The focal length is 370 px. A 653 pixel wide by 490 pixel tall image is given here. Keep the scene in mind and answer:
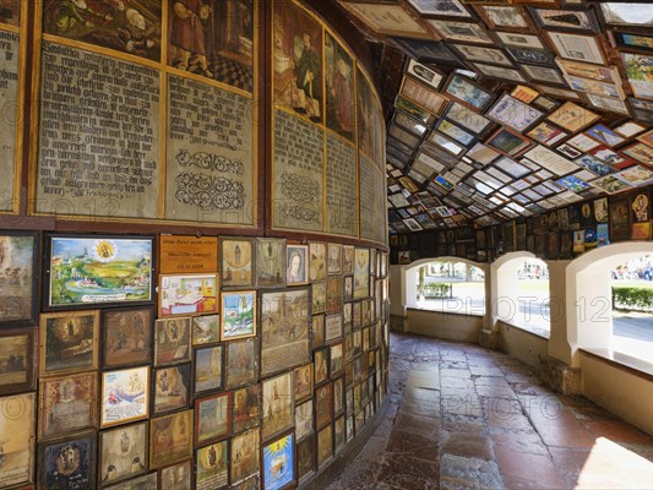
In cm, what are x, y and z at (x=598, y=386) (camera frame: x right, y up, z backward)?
(449, -234, -616)

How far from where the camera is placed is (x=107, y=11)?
235cm

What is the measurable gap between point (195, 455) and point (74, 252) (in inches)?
65.7

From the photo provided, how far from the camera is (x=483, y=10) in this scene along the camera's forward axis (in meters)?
2.71

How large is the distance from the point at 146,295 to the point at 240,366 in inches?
37.8

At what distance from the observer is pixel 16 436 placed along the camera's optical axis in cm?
203

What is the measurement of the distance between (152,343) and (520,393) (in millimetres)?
6612

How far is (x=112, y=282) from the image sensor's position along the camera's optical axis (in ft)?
7.72

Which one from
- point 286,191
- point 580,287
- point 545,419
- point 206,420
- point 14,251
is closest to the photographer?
point 14,251

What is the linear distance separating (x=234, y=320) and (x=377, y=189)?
3.14m

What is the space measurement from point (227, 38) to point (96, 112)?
4.07ft

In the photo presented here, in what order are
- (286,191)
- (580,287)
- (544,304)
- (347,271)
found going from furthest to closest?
(544,304), (580,287), (347,271), (286,191)

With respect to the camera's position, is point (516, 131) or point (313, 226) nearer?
point (313, 226)

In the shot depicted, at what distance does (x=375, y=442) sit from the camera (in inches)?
185

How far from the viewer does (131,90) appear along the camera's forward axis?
2.41 m

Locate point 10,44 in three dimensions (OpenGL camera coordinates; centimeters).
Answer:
(-180, 114, -203)

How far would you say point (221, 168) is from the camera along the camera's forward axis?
2.85 m

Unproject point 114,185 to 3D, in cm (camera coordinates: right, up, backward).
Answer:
(-138, 39, -233)

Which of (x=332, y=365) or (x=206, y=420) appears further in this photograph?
(x=332, y=365)

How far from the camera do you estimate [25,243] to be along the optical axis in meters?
2.08

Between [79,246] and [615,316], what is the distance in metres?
14.7

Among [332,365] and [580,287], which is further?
[580,287]

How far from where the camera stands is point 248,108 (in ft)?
9.96
